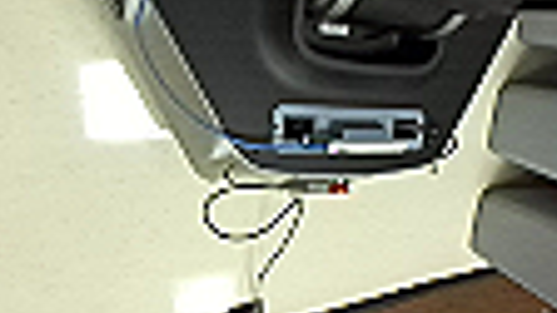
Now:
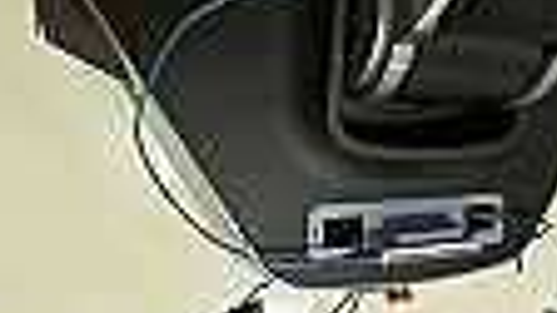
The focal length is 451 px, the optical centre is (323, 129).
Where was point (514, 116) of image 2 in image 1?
[435, 45]
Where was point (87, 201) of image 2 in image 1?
[47, 121]
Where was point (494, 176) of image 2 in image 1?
[417, 94]
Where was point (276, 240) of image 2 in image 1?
[246, 128]
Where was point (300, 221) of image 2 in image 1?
[266, 115]
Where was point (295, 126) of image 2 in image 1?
[266, 36]
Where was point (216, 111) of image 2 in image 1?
[202, 17]
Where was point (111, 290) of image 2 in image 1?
[69, 208]
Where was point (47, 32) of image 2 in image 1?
out of view
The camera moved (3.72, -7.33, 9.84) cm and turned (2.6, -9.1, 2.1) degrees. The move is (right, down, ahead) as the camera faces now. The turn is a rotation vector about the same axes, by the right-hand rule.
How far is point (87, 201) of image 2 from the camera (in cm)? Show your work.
Same point in image 1: (47, 121)
Lens distortion: small
Without the rotation = (47, 121) rotated by (-2.6, 9.1, -2.1) degrees = (138, 149)
Shift in y = 149 - 201 = -52 px
Pixels from centre = 149 - 129 = 20 px
Depth = (focal length · move down - pixels from centre · move ahead) / shift = (451 · (-7.33) - 20 · 9.84) / (-52) = (-3305.83 - 196.8) / (-52) = -3502.63 / (-52) = 67.4 cm
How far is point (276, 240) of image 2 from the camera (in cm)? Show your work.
Same point in image 1: (246, 128)
Lens distortion: small
Without the rotation = (246, 128) rotated by (-2.6, 9.1, -2.1) degrees = (319, 150)
Shift in y = 150 - 240 = -90 px
Pixels from centre = 150 - 129 = 21 px
Depth = (focal length · move down - pixels from centre · move ahead) / shift = (451 · (-7.33) - 21 · 9.84) / (-90) = (-3305.83 - 206.64) / (-90) = -3512.47 / (-90) = 39.0 cm
